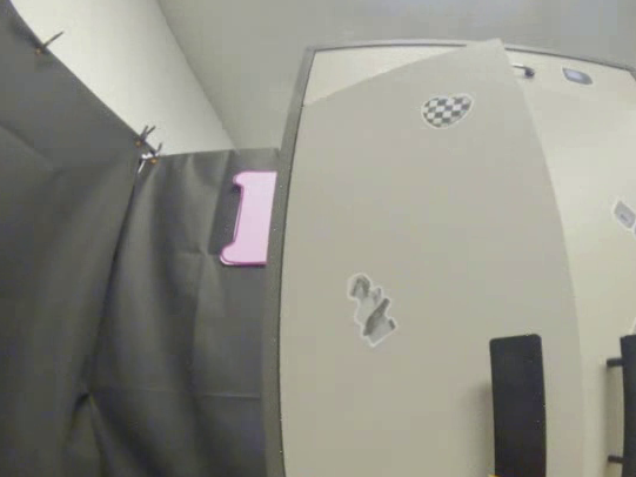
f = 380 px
camera to pixel <105, 428> distance pls
I need it in inches. Digits only. -> 28.2
From this vantage point, how far off is pixel <134, 315> in inches? Digits only. -> 34.1
How far off is pixel <232, 459> from whoever took this picture in inches? Digits only. -> 26.5
How much is the distance from pixel <105, 428> to pixel <87, 262> in inches? Digits only. -> 18.6
Which of pixel <87, 262> and pixel <172, 103> is at the front, depth-wise? -> pixel <87, 262>
From the camera, how far is pixel <231, 247> in inches? Digits only. -> 36.8
